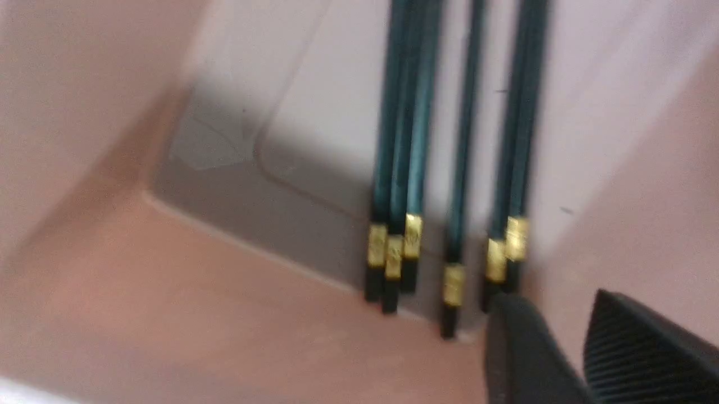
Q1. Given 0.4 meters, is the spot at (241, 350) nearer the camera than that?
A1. Yes.

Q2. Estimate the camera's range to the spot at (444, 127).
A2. 206 millimeters.

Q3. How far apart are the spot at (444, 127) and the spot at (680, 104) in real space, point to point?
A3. 93 millimeters.

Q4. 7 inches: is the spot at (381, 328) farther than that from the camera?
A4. Yes.

